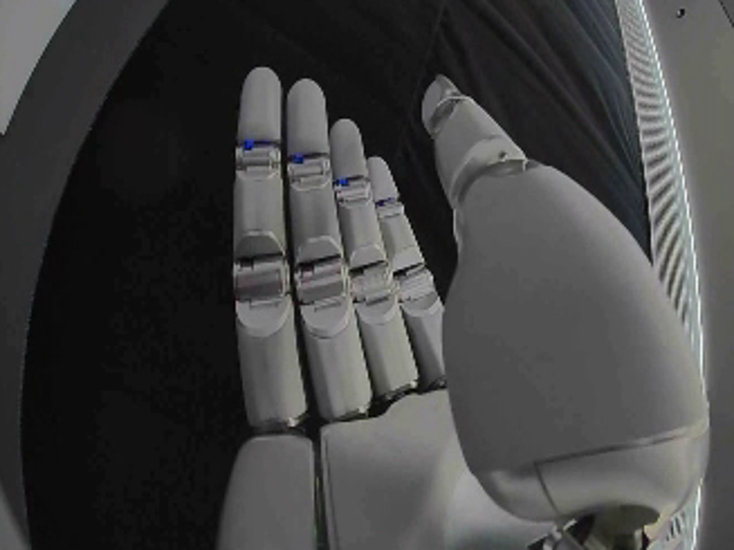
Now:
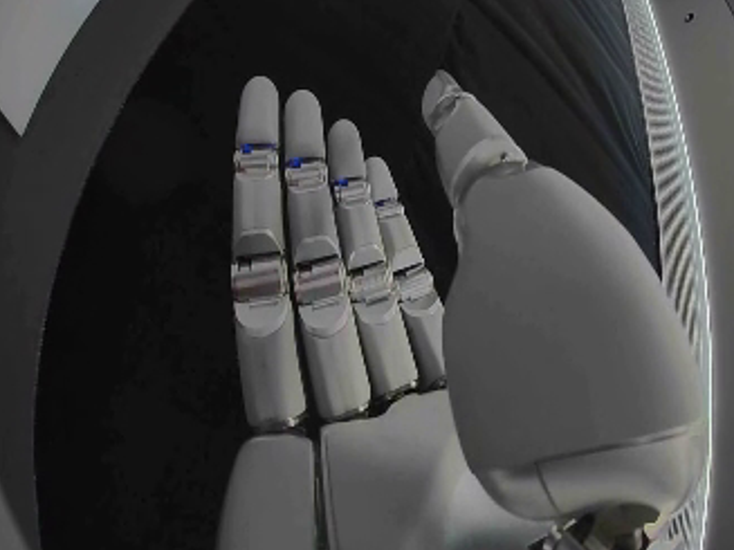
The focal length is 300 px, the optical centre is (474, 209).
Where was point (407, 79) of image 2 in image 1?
[396, 78]
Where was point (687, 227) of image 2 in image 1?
[679, 222]
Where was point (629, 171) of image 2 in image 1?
[620, 168]
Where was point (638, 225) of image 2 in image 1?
[631, 221]
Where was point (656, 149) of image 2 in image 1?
[647, 144]
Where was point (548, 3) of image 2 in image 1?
out of view
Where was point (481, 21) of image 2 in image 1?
[469, 17]
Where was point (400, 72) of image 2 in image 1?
[387, 70]
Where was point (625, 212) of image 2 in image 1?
[619, 208]
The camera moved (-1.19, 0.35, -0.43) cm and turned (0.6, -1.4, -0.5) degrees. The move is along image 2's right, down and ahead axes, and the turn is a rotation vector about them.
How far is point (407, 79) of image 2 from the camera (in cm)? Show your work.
Match in image 1: (396, 78)
Lens distortion: too large to triangulate
Depth ~ 68.5 cm
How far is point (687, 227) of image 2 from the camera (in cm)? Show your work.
Match in image 1: (679, 222)
Lens distortion: too large to triangulate
Depth ~ 144.4 cm
